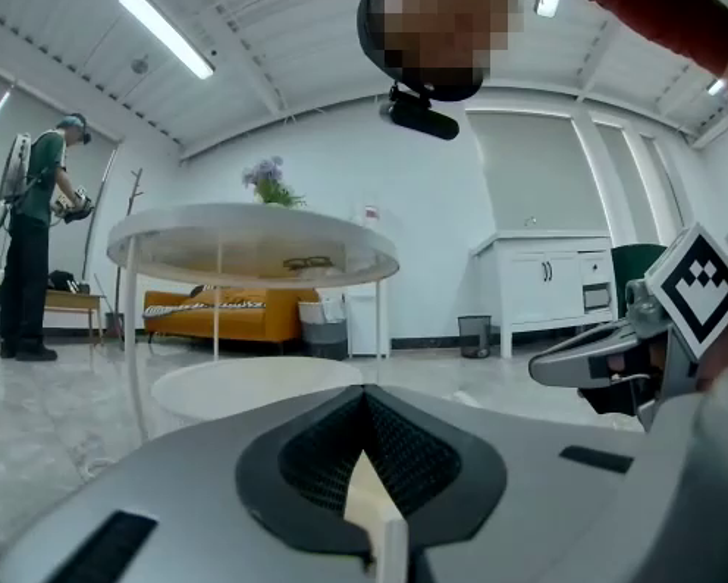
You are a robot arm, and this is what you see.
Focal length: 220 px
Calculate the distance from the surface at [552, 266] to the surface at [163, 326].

Around 3.09 meters.

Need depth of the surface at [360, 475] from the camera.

That's 0.40 meters.

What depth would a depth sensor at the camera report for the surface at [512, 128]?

1.81 meters from the camera.

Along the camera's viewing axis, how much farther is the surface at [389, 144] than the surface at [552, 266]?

The surface at [389, 144] sits 0.76 meters further back.

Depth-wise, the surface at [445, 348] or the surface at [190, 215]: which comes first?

The surface at [190, 215], it seems.

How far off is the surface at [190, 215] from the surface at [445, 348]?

About 1.86 meters, straight-line.

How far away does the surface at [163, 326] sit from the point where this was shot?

Roughly 1.58 meters from the viewpoint.

